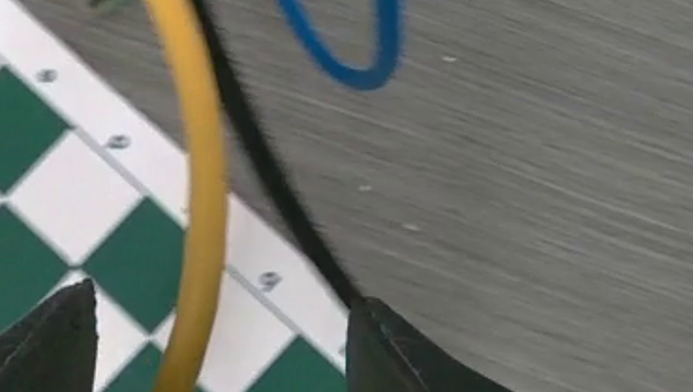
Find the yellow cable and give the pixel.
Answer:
(190, 139)

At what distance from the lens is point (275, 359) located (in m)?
0.29

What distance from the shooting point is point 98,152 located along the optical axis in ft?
0.95

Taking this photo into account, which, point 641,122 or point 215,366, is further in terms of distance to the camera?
point 641,122

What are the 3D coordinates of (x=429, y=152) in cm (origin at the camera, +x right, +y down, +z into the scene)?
(2.9, -1.6, 30.5)

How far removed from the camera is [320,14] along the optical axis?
30.8cm

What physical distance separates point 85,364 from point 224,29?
0.19m

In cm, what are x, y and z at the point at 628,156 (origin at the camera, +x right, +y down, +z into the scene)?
(10.1, -1.4, 31.3)

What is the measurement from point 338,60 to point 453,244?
0.08 meters

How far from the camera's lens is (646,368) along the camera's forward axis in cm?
30.2

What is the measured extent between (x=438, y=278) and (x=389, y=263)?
1.8 centimetres

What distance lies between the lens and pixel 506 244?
30.3 cm

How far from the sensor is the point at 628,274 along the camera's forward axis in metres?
0.31

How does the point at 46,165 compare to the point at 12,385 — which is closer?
the point at 12,385

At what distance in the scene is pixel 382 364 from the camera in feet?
0.36

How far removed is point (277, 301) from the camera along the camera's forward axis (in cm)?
28.9

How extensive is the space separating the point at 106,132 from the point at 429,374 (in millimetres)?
217

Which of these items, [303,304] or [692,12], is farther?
[692,12]
